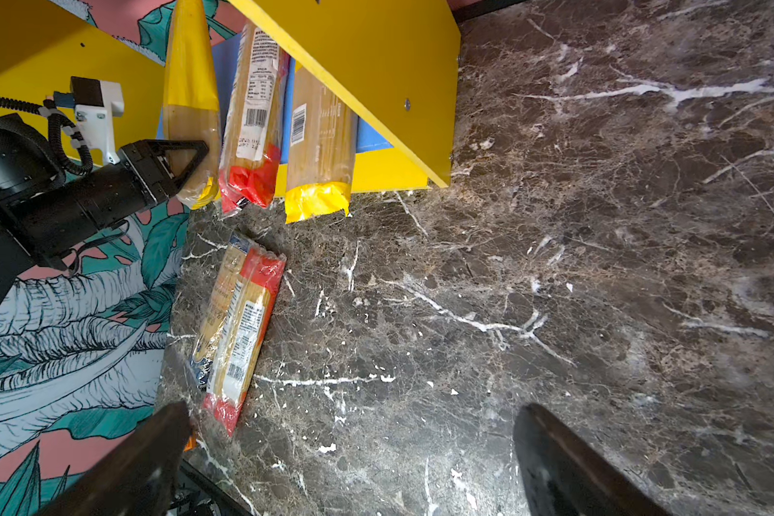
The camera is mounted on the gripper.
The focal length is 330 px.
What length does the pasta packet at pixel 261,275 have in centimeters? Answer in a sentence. The true length of the pasta packet at pixel 261,275, not its pixel size, is 27.8 centimeters.
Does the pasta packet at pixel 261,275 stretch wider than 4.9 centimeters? yes
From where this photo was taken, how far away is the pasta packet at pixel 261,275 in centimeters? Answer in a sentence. The pasta packet at pixel 261,275 has a depth from the camera of 53.8 centimeters.
